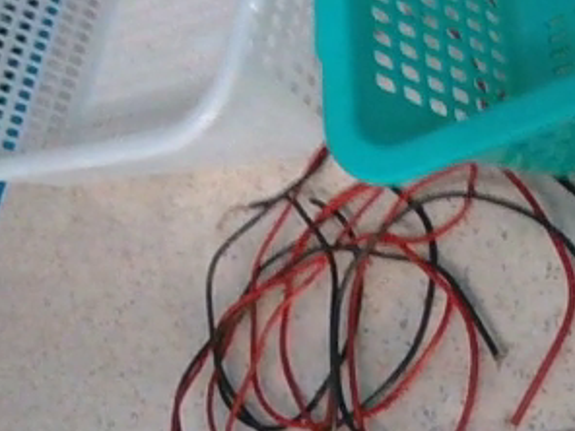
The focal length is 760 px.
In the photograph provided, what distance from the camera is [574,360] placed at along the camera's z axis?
286 millimetres

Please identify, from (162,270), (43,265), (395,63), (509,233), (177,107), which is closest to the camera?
(395,63)

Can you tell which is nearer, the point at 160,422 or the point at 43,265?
the point at 160,422

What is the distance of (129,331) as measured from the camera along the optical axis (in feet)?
1.633

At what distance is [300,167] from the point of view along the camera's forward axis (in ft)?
1.421

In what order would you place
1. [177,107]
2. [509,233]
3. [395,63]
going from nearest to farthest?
1. [395,63]
2. [509,233]
3. [177,107]

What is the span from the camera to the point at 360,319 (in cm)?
36.7

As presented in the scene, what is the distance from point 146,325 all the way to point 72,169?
128mm

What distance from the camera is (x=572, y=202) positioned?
1.006 feet

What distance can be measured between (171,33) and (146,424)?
10.85 inches

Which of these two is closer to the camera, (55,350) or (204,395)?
(204,395)

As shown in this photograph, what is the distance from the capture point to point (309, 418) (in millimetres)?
361

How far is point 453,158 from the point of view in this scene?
0.224 metres

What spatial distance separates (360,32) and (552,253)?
0.121 metres

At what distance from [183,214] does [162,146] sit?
16.1 centimetres

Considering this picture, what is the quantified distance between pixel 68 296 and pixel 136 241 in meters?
0.077

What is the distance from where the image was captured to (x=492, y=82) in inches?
12.68

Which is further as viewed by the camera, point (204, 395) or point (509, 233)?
point (204, 395)

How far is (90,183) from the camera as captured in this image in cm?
59.0

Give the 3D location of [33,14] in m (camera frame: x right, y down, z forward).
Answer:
(-0.193, -0.155, 0.612)

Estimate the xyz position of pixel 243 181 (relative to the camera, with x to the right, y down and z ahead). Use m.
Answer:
(-0.025, -0.020, 0.465)

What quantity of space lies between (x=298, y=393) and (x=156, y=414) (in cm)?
11.3

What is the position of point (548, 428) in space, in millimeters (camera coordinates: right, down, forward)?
(101, 83, 285)
